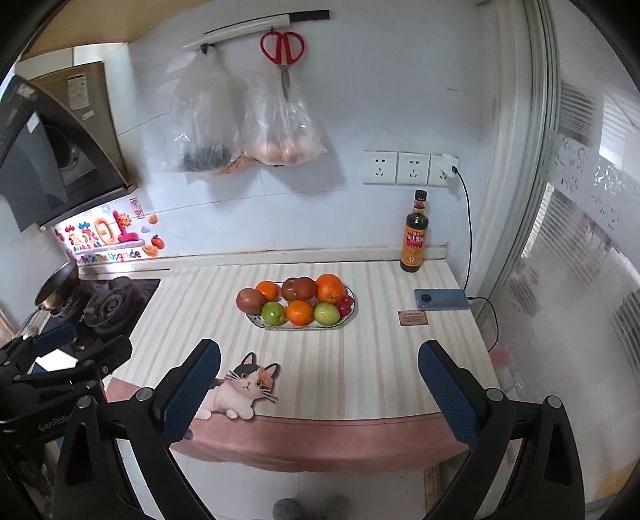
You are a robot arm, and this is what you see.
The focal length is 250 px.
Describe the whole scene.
A kitchen counter with a striped cover holds a plate of mixed fruit, a dark sauce bottle and a phone. Plastic bags, scissors and a knife hang on the white wall behind it, and a stove is on the left. Black gripper arms show at the lower left and right.
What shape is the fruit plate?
Oval
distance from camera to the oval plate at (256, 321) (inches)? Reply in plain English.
I'd estimate 23.1 in.
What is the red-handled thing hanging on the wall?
A pair of scissors
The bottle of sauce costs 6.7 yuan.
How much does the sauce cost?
6.7 yuan
